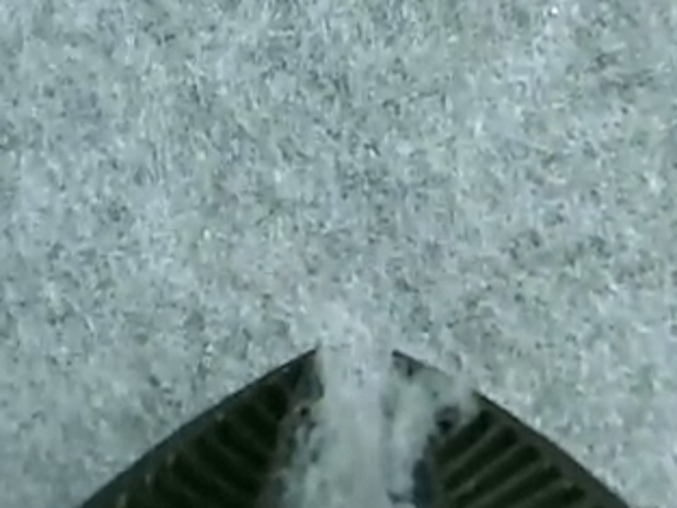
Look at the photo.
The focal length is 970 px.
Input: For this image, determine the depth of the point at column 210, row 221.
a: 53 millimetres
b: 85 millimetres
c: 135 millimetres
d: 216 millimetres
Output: c: 135 millimetres
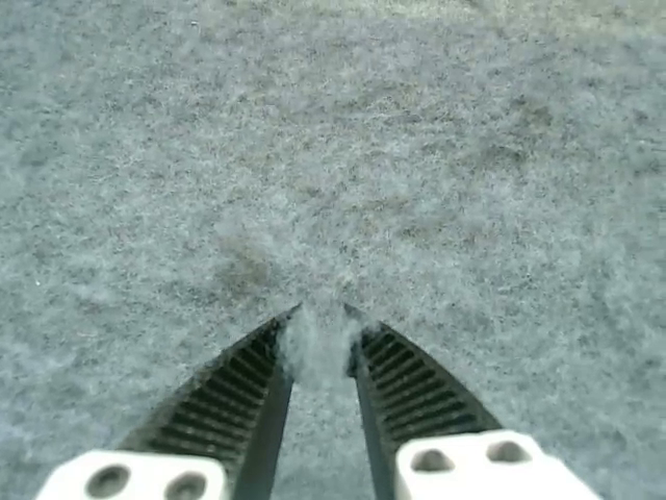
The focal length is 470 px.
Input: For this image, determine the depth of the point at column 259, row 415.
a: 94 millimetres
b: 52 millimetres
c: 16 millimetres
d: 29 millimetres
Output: a: 94 millimetres
